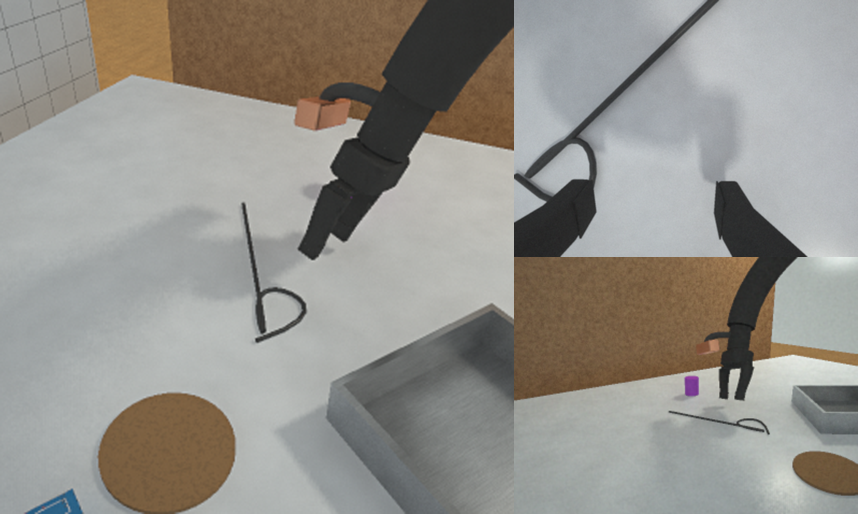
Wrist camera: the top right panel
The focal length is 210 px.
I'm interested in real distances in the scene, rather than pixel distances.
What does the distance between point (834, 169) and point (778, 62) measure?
0.201 ft

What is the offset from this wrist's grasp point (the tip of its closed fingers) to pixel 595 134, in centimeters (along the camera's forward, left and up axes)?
(3.9, 4.5, 2.9)

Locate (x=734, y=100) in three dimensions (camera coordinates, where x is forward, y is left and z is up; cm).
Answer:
(11.7, -2.7, 1.5)

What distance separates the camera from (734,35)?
11.7 centimetres

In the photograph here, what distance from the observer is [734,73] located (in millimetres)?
117

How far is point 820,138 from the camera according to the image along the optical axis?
10.7cm

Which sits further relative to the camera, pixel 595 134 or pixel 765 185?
pixel 595 134

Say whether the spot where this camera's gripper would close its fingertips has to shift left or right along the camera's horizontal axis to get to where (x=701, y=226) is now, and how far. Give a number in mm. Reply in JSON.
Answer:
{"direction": "right", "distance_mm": 24}

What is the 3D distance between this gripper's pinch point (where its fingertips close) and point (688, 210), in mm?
32

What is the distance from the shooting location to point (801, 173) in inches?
4.29

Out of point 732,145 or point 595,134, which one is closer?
point 732,145

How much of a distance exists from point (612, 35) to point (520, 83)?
0.083 metres

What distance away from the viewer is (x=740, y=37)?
0.116 metres

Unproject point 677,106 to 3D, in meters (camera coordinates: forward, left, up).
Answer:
(0.126, 0.005, 0.013)

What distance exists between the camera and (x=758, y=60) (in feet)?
0.374

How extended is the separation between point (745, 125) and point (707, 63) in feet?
0.138

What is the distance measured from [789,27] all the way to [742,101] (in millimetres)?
45

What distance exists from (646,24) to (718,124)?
0.077 metres

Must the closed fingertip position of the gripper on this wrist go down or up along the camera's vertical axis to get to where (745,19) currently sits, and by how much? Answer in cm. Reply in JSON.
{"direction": "up", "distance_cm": 9.3}

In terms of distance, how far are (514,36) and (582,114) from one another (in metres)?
0.086

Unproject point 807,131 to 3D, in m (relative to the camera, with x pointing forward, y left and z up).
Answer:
(0.108, -0.062, -0.001)

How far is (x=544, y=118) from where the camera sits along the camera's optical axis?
0.500ft

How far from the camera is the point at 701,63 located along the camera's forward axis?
0.122 meters

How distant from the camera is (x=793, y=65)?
0.360ft
